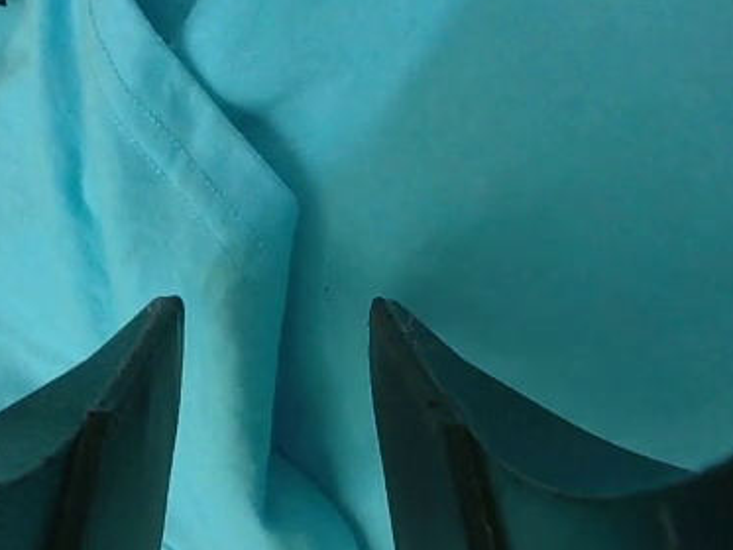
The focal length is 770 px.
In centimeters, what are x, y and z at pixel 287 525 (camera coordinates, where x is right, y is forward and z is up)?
(-1.7, 16.6, -5.3)

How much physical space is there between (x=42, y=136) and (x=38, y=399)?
4.84 inches

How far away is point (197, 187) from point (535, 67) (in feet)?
0.24

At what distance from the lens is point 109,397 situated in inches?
3.64

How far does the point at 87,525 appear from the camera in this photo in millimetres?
77

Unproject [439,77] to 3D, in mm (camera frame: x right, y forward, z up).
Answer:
(13, 140, 36)

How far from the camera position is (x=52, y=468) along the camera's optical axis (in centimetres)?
6.9

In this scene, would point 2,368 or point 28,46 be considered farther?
point 2,368

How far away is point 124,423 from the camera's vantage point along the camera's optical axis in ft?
0.31

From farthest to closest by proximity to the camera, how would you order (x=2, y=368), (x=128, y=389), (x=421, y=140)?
(x=2, y=368), (x=421, y=140), (x=128, y=389)

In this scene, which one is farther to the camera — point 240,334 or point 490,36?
point 240,334

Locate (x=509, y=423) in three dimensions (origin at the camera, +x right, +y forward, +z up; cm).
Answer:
(1.6, 8.9, -1.6)

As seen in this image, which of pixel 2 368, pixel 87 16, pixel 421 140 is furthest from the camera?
pixel 2 368

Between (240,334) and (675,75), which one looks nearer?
(675,75)

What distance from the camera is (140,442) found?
103 mm

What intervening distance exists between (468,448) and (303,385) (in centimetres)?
9.4

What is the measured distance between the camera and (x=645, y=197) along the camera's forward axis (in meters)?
0.13

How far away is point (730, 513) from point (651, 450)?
0.10 meters

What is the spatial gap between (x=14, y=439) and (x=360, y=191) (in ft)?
0.29

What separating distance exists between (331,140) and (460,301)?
0.04 metres

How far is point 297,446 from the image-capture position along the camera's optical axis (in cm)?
17.6

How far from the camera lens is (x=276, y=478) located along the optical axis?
0.17m

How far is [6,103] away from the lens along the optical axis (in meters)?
0.20
